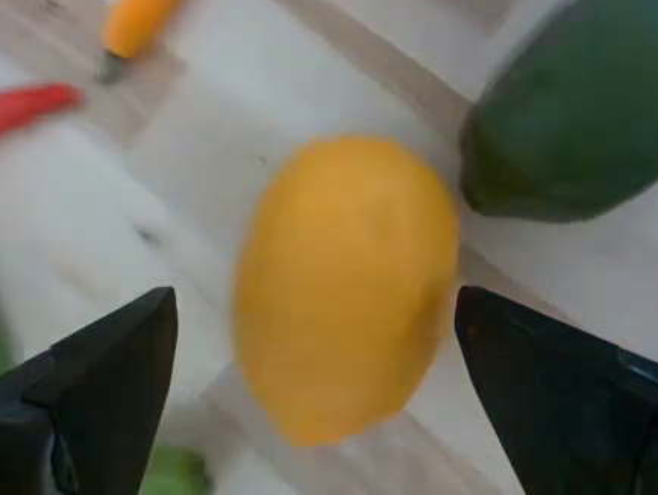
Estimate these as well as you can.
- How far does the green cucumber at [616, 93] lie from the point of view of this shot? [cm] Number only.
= 10.4
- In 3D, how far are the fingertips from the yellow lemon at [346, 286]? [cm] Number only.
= 1.1
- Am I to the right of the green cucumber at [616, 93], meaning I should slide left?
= no
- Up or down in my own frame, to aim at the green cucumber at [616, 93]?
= up
